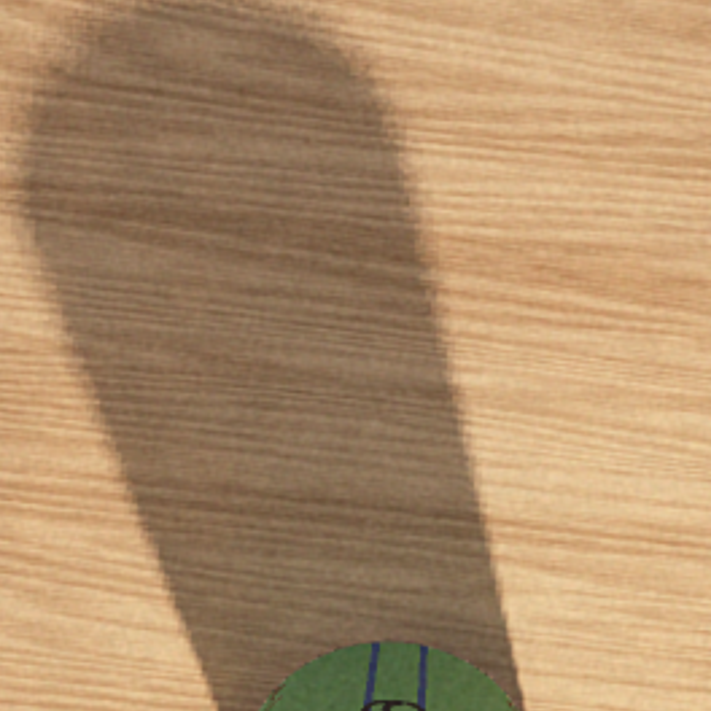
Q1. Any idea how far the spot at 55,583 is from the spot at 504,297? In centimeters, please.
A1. Measured in 3D, the distance from the spot at 55,583 to the spot at 504,297 is 11.7 cm.

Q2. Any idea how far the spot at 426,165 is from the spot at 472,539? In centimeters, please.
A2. Measured in 3D, the distance from the spot at 426,165 to the spot at 472,539 is 8.1 cm.

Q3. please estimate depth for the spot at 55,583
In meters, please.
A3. The camera is separated from the spot at 55,583 by 0.239 m.

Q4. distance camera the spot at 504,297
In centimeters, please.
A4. Along the camera's viewing axis, the spot at 504,297 is 21.6 cm out.

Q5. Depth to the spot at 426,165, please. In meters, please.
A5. From the lens, the spot at 426,165 is about 0.212 m away.

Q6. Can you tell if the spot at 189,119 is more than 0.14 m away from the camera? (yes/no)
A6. yes

